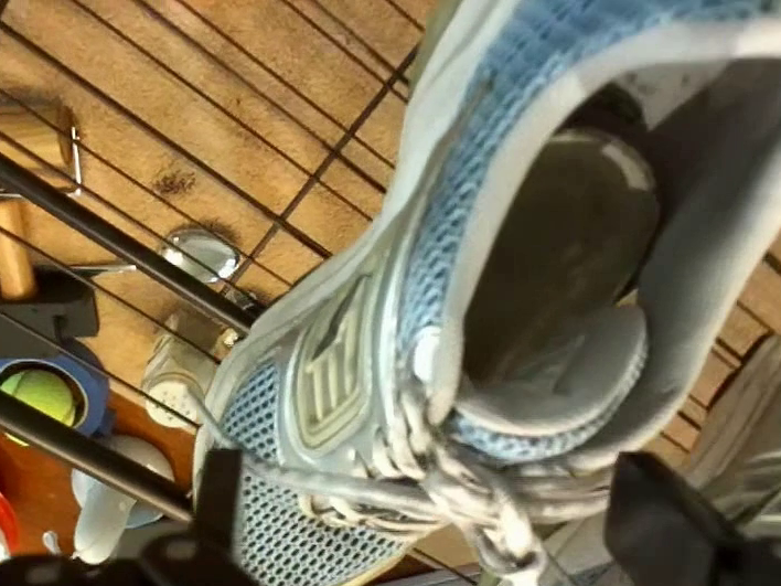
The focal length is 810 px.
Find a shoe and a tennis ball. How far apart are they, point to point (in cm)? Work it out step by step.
Shoe: pixel (436, 390), depth ≈ 17.6 cm
Tennis ball: pixel (33, 382), depth ≈ 65.3 cm
Gap in the image plane ≈ 22.9 cm
Depth gap = 65.3 - 17.6 = 47.7 cm
Straight-line distance = sqrt(gap in the image plane^2 + depth gap^2) = sqrt(22.9^2 + 47.7^2) = 52.9 cm
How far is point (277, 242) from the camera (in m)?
0.601
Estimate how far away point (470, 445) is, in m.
0.185
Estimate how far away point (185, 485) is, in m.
0.742
